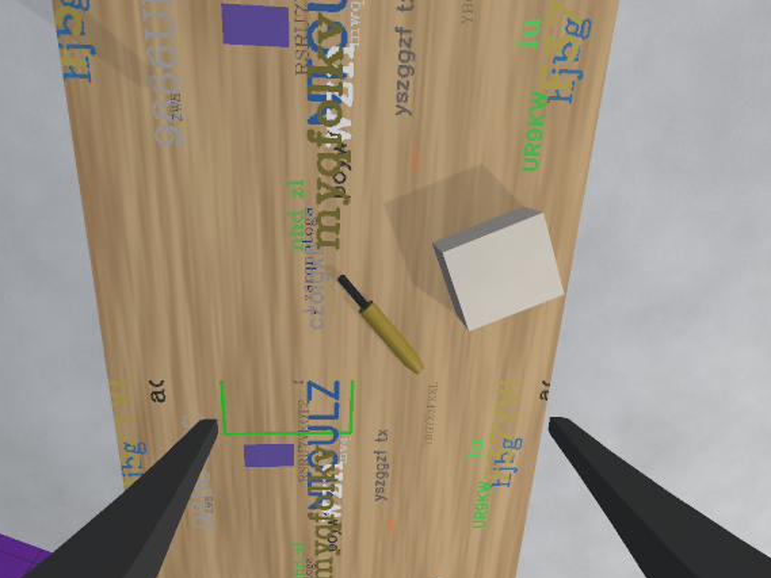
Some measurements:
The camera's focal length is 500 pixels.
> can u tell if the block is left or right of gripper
right
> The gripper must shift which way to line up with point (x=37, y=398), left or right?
left
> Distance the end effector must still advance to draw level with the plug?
around 9.4 cm
